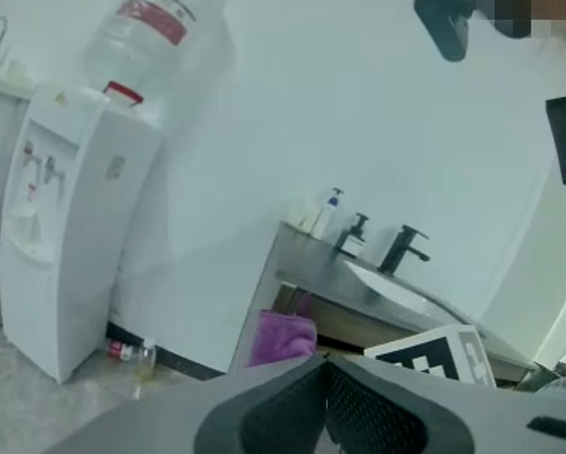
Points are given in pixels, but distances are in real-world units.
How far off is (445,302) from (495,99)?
3.058 feet

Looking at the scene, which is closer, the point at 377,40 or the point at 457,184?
the point at 377,40

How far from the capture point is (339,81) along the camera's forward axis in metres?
0.689

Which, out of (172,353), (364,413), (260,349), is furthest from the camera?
(172,353)

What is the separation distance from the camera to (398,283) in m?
0.729

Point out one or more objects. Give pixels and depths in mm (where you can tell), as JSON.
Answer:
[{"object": "cloth", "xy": [284, 339], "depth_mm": 231}, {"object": "water dispenser", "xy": [70, 239]}]

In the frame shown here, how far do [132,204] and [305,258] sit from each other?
25.00 inches

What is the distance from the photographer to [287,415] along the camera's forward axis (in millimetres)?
72

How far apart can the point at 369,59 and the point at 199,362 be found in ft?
4.356

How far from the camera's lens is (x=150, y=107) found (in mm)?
654

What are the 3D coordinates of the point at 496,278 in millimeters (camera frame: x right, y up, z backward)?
(1036, -245, -814)

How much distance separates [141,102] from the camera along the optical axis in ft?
1.910

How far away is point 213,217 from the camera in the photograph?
75.9cm

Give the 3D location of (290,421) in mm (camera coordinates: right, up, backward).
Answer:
(0, -75, -72)

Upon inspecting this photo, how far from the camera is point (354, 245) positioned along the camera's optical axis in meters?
0.712

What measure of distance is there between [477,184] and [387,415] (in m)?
1.050

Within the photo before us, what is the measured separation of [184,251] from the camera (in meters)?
0.776

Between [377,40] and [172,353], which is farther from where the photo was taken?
[172,353]
